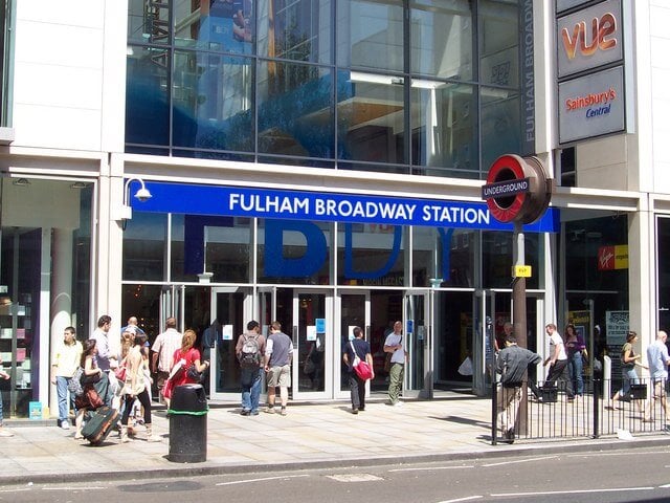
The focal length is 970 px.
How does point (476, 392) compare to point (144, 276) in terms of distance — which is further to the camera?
point (476, 392)

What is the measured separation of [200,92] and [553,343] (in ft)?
30.6

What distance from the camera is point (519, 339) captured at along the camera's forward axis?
16.1m

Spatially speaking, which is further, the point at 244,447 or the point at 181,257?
the point at 181,257

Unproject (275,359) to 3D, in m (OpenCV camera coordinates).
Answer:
(-1.12, 2.05, 18.33)

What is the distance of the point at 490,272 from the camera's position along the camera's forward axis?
22.8 m

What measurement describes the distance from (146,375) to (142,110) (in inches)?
260

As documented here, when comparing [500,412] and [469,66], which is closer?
[500,412]

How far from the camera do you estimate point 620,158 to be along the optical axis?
23125mm

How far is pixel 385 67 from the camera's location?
862 inches

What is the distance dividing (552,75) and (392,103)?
3.81 m

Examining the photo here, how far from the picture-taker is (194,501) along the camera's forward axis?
33.0 feet

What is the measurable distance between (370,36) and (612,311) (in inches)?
356

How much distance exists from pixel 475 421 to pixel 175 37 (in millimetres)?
9643

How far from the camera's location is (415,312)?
21625 mm

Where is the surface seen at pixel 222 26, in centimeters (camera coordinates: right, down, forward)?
(-235, -470, 2022)

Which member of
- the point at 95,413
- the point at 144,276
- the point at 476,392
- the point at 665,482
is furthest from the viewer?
the point at 476,392

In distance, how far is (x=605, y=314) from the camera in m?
24.3

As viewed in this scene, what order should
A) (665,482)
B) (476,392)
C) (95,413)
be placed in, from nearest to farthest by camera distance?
1. (665,482)
2. (95,413)
3. (476,392)

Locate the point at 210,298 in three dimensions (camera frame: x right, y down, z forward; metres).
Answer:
(-2.54, 0.95, 19.78)

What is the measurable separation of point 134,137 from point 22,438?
674cm

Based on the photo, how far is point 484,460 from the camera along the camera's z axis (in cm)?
1394

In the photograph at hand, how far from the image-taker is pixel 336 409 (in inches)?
776
